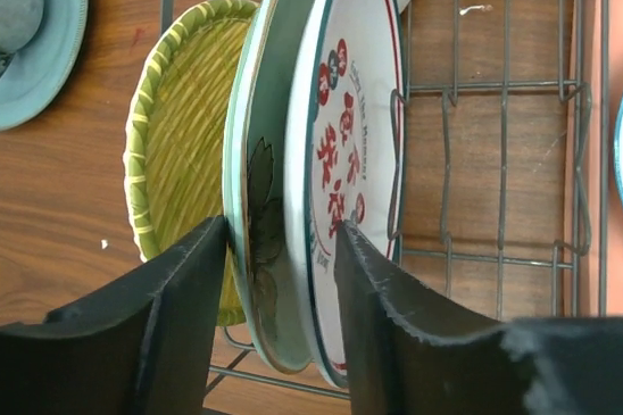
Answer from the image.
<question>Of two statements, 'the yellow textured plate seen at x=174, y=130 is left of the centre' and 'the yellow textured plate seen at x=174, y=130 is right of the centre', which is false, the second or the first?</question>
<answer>the second</answer>
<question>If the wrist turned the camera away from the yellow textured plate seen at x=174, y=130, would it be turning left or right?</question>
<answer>right</answer>
